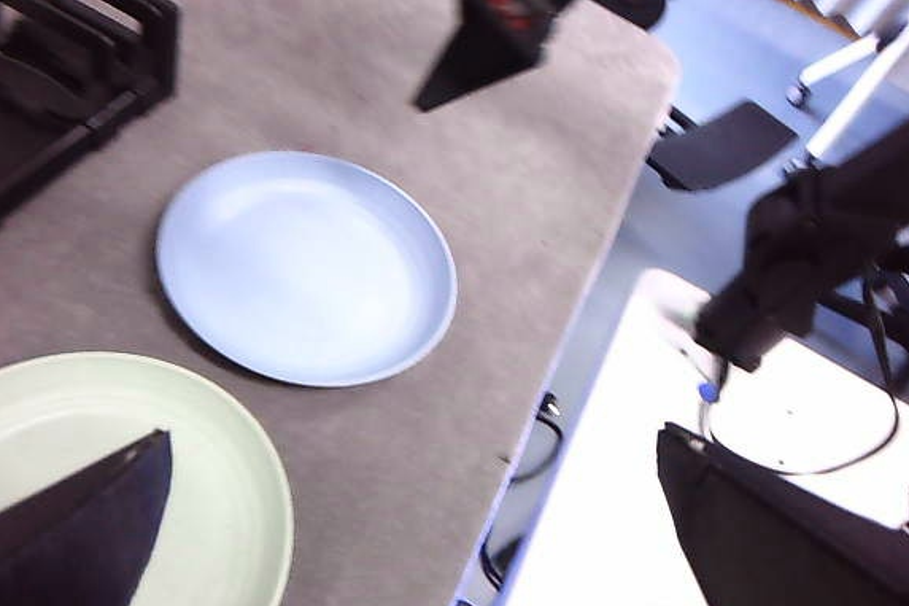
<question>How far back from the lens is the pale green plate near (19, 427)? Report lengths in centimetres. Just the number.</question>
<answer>38.3</answer>
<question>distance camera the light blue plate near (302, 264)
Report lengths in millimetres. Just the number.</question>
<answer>508</answer>
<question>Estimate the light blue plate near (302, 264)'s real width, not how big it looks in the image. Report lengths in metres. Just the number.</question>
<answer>0.204</answer>
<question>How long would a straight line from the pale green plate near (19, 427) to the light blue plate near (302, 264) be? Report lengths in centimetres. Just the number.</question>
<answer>20.2</answer>
